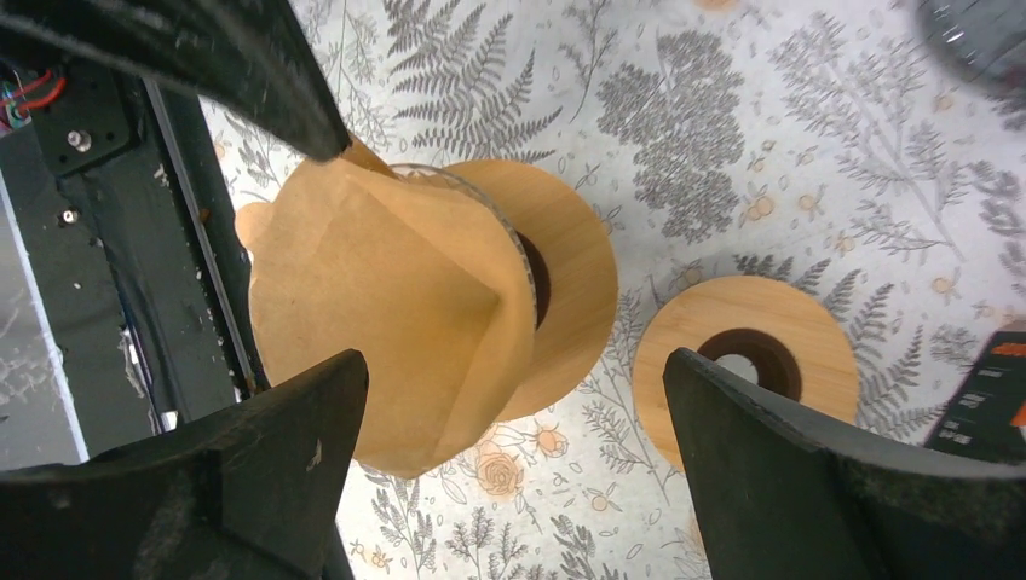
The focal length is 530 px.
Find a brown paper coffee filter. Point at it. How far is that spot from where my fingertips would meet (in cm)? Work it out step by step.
Where the fingertips would meet: at (515, 360), depth ≈ 14.9 cm
Brown paper coffee filter: at (390, 278), depth ≈ 20.7 cm
Forward = object depth - fingertip depth = 20.7 - 14.9 = 5.8 cm
Right of the fingertips ≈ -5.0 cm
Down from the fingertips ≈ -2.5 cm
Straight-line distance = √(forward² + right² + down²) = √(5.8² + (-5.0)² + (-2.5)²) = 8.1 cm
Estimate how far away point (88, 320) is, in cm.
36.7
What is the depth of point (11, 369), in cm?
37.5
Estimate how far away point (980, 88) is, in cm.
30.1
